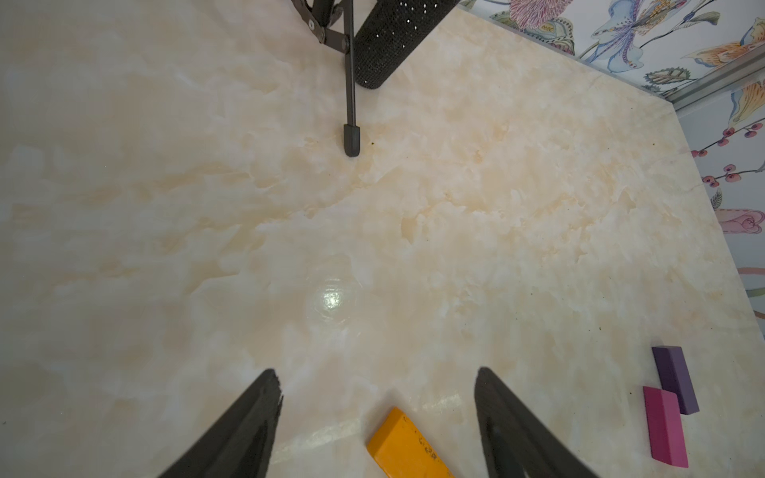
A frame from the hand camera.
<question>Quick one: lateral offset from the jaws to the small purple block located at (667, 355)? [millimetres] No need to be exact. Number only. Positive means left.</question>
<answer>-313</answer>
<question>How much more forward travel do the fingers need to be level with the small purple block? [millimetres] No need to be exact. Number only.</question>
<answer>140</answer>
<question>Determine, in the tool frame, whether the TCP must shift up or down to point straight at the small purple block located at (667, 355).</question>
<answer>down</answer>
